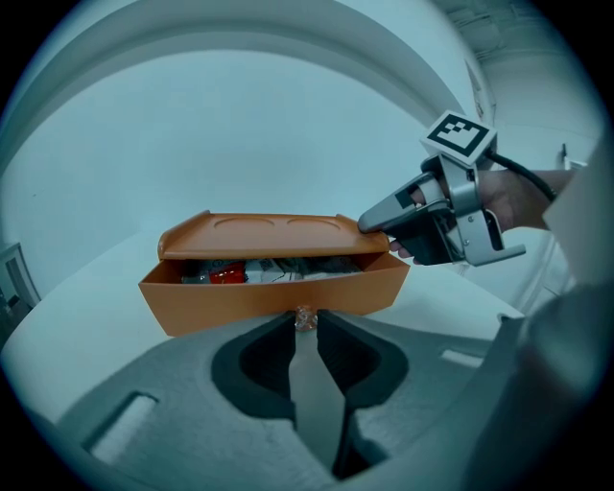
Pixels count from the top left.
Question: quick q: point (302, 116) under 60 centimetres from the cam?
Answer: yes

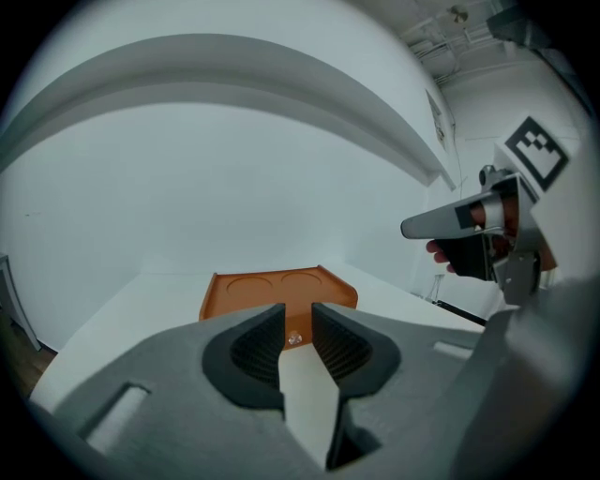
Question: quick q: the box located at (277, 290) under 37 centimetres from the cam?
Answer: yes

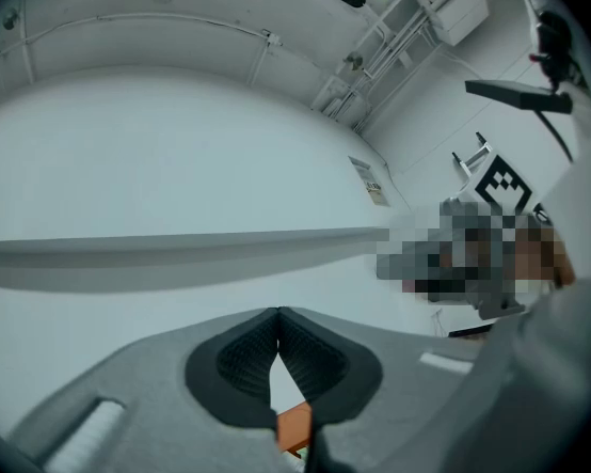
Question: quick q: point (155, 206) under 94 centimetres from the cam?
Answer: yes

